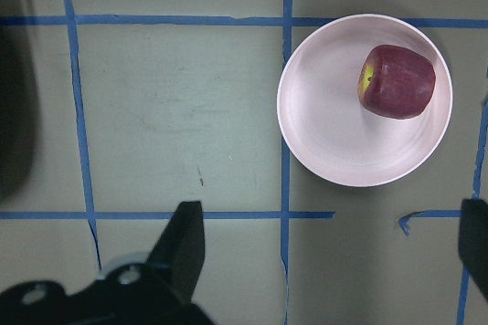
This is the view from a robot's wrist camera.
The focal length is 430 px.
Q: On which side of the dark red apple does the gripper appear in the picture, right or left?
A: Left
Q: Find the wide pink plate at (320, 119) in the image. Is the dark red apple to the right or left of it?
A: Right
